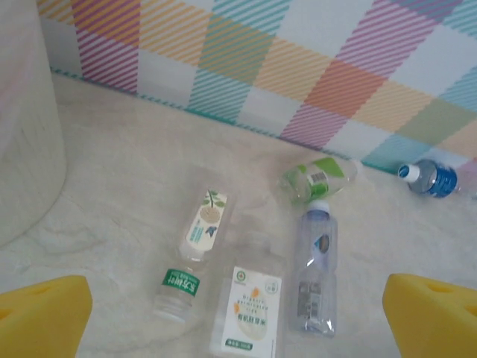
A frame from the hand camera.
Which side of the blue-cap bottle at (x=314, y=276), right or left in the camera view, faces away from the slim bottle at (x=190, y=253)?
right

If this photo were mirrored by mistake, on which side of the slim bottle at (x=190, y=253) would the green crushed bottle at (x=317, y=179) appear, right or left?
left

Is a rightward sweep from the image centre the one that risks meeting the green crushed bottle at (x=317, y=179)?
yes

